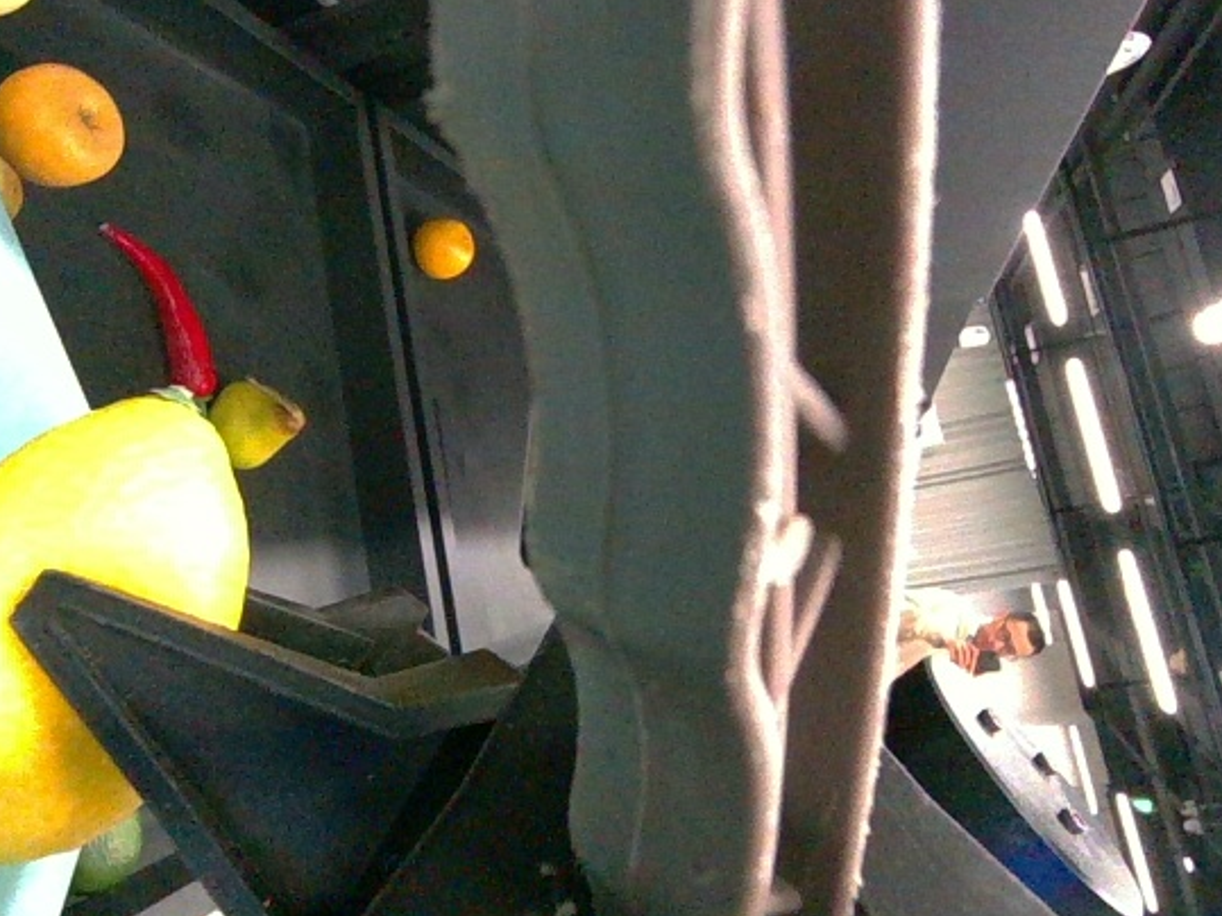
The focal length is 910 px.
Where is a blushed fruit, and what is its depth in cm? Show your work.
Position in the image: (53, 121)
Opposite edges: (16, 167), (99, 83)
Apparent size = sqrt((99 - 16)^2 + (167 - 83)^2) = 118 px
Physical size: about 8.1 cm
Depth = focal length * physical size / apparent size = 910 * 8.1 / 118 = 62.5 cm
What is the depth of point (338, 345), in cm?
94.5
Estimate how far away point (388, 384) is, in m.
0.933
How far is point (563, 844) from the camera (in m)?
0.065
